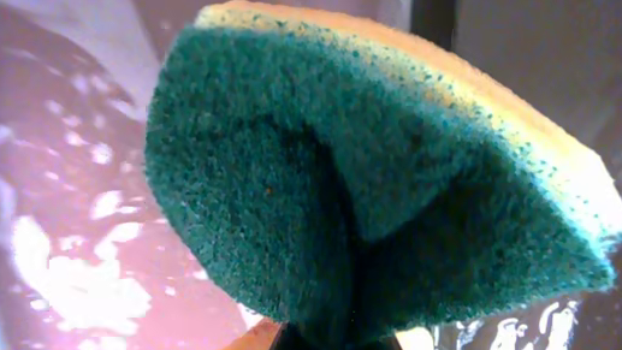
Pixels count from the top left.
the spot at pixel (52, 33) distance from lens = 5.9 inches
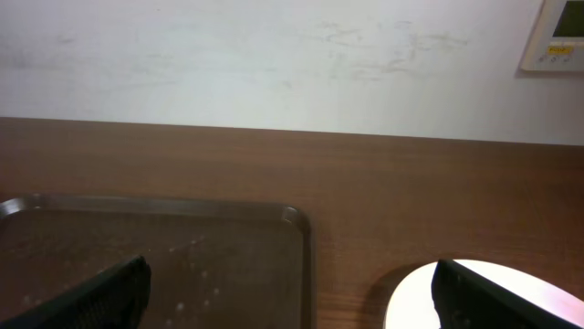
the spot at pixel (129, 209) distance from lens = 15.5 inches
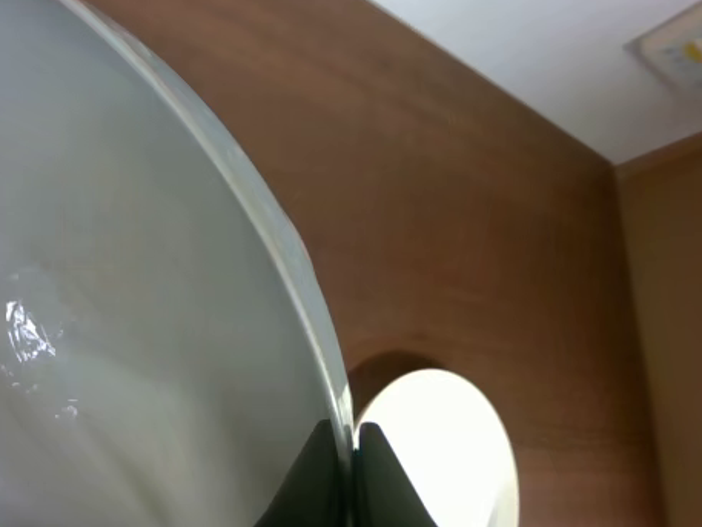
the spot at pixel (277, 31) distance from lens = 16.7 inches
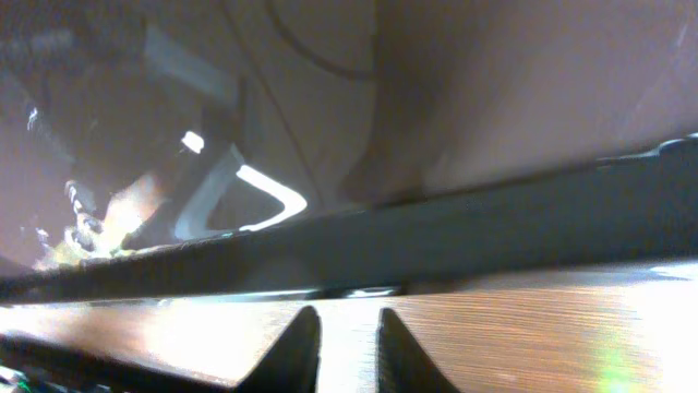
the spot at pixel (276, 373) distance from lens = 2.4 inches
